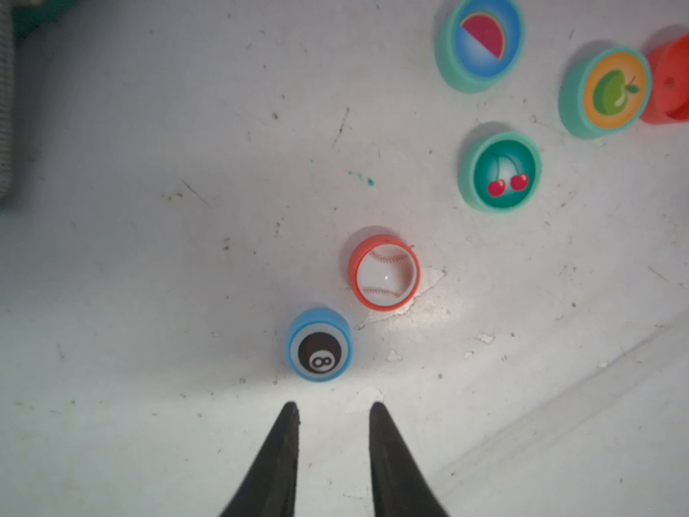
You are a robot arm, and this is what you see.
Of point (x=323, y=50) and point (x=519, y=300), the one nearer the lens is point (x=323, y=50).
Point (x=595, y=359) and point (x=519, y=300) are 4.8 cm apart.
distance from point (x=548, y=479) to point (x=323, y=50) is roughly 20.2 cm
